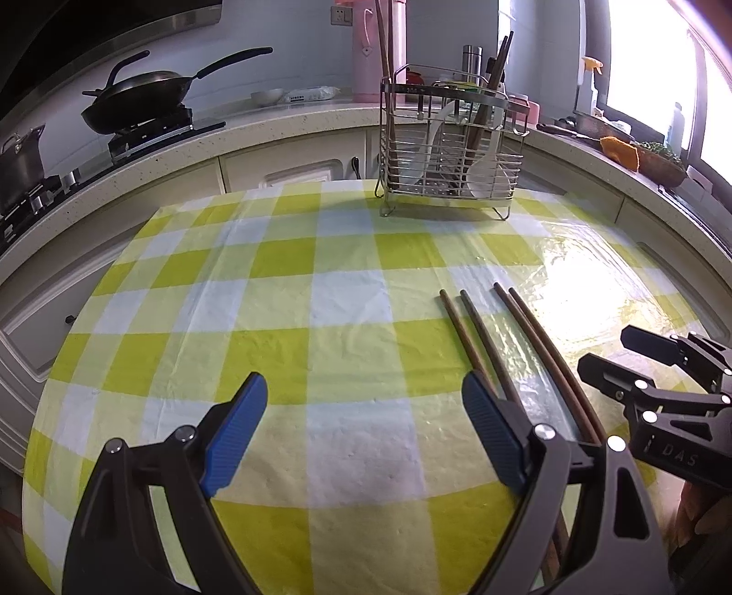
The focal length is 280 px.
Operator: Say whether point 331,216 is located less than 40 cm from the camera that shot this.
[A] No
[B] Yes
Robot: B
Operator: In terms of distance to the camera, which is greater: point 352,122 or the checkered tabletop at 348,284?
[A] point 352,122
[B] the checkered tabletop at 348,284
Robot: A
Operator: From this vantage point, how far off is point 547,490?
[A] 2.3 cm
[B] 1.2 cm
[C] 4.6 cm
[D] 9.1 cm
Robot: C
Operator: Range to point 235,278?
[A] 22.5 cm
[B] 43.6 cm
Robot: A
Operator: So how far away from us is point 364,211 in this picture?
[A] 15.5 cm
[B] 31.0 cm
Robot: B
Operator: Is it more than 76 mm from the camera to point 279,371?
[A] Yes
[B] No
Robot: A
